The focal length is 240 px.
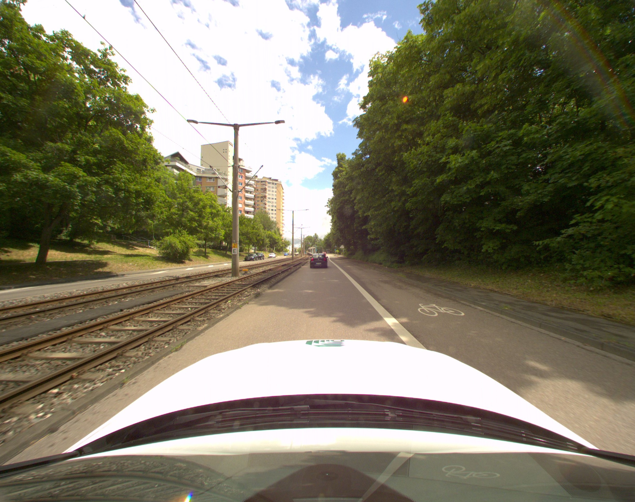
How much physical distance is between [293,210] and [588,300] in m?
45.4

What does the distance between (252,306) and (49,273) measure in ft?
55.4

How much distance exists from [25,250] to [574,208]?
35988 mm

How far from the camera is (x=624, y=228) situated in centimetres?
573

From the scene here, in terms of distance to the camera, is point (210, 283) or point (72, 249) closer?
point (210, 283)

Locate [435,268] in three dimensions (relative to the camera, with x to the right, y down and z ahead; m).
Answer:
(7.09, 1.18, 14.83)

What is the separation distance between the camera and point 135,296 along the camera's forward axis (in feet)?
27.2

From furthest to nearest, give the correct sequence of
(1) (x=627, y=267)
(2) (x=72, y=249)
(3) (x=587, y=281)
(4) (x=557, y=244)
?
(2) (x=72, y=249), (4) (x=557, y=244), (3) (x=587, y=281), (1) (x=627, y=267)

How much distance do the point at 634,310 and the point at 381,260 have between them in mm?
18465

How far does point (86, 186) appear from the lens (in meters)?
12.4

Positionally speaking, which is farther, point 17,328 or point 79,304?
point 79,304

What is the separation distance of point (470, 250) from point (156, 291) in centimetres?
1626

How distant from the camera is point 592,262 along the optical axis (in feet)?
20.6

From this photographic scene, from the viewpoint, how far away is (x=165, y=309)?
270 inches

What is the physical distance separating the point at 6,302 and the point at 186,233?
81.0ft

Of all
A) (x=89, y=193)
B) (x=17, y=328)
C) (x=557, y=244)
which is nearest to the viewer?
(x=17, y=328)

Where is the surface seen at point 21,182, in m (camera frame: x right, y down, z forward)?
(-14.27, -3.12, 11.28)

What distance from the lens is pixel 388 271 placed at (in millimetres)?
16210

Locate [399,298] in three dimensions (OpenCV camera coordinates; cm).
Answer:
(247, 154, 755)

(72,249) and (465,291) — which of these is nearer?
(465,291)

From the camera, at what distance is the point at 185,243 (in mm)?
28012

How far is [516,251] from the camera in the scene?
933cm

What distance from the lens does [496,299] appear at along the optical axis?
683cm
